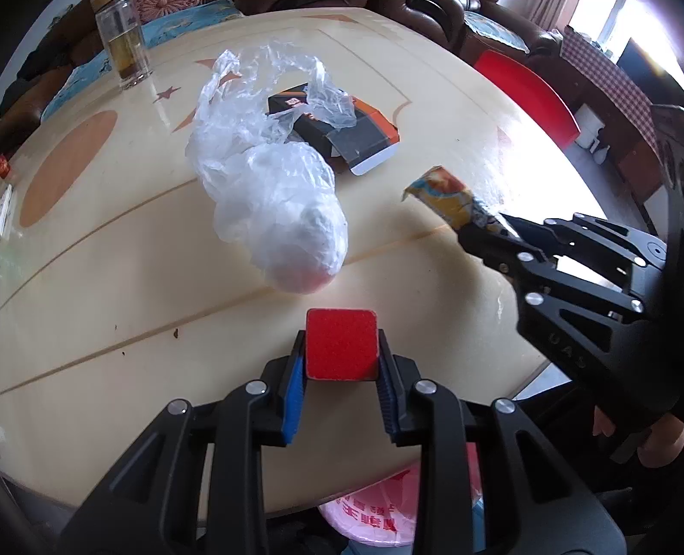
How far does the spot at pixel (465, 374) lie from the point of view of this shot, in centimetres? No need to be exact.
Approximately 13 cm.
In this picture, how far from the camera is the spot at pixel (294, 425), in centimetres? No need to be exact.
Estimated at 7 cm.
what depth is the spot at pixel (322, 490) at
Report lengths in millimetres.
The spot at pixel (322, 490) sits about 103 mm away.
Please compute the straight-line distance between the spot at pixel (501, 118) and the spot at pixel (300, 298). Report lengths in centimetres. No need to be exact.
31 cm or so.
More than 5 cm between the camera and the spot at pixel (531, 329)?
yep
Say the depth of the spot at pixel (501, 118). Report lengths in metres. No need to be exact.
Somewhere near 0.24 m.
